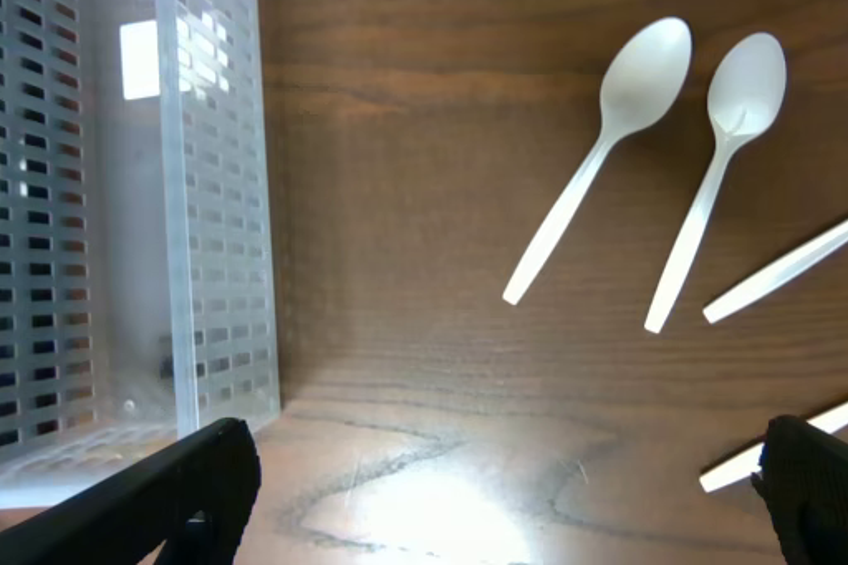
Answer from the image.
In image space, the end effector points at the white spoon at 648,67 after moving up.
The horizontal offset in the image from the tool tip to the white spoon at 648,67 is 8 cm to the right.
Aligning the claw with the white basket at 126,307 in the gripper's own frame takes 21 cm to the left and 8 cm down.
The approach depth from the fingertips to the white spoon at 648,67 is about 22 cm.
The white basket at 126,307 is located 29 cm from the end effector's fingertips.
